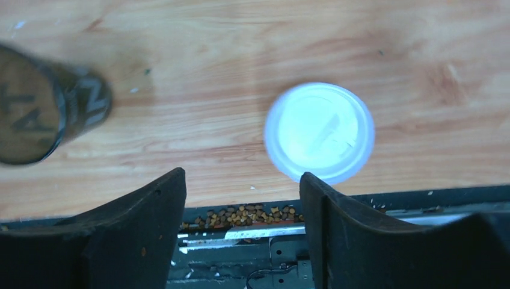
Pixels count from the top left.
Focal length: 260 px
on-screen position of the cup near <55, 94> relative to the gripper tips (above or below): above
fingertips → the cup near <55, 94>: 5.6 in
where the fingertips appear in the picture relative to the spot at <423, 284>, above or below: above
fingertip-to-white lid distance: 4.4 in
